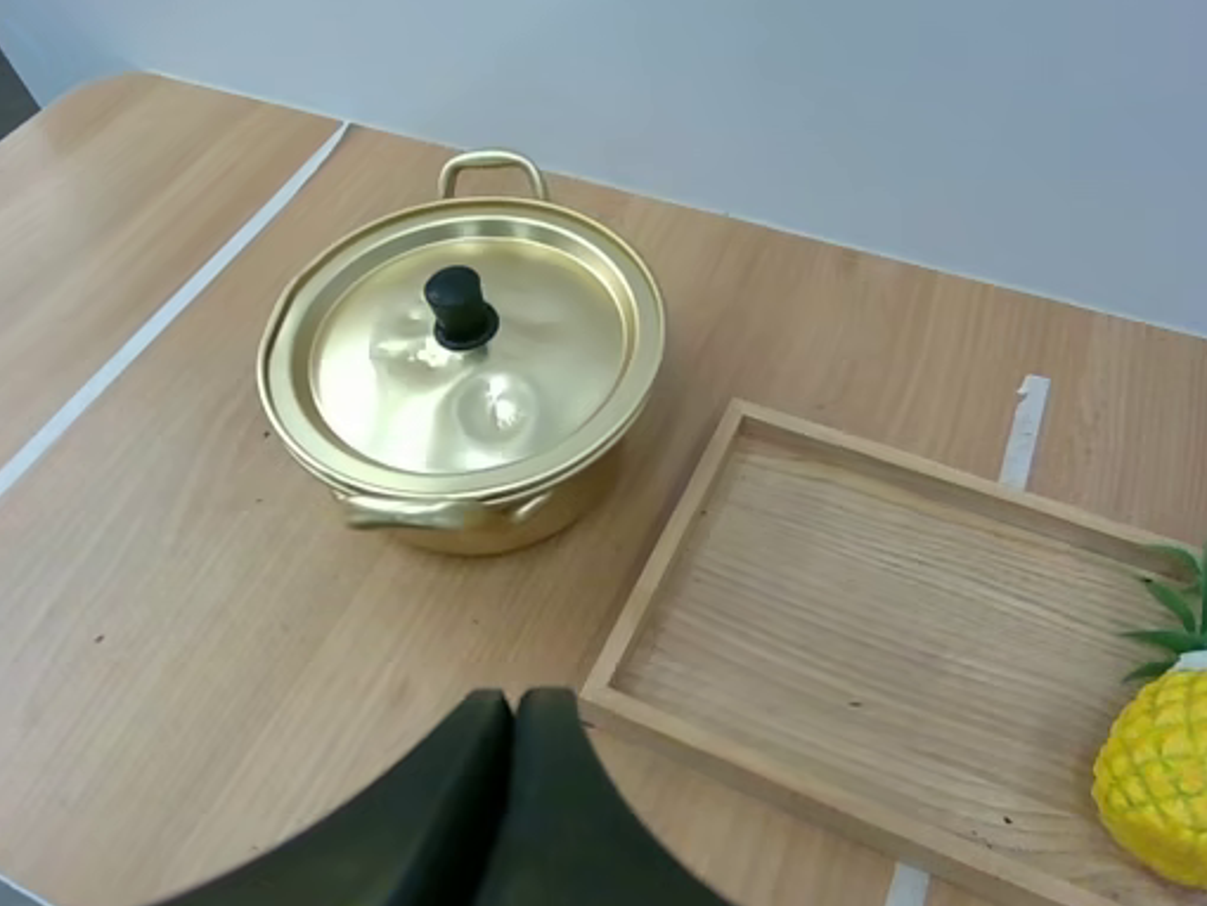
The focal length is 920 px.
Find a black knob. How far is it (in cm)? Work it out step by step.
Location: (460, 308)
Endpoints: (439, 270), (477, 347)
Apparent span = √((477 - 439)² + (347 - 270)²) = 86 px
Real span ≈ 3.3 cm
Distance = focal length · real span / apparent span = 920 · 3.3 / 86 = 35.3 cm
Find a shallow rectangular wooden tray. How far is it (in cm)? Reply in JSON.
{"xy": [879, 642], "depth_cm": 36.6}
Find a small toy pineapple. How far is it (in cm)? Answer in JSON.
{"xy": [1198, 767], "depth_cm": 27.6}
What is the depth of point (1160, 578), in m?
0.374
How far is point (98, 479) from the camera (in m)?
0.443
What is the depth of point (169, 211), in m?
0.562
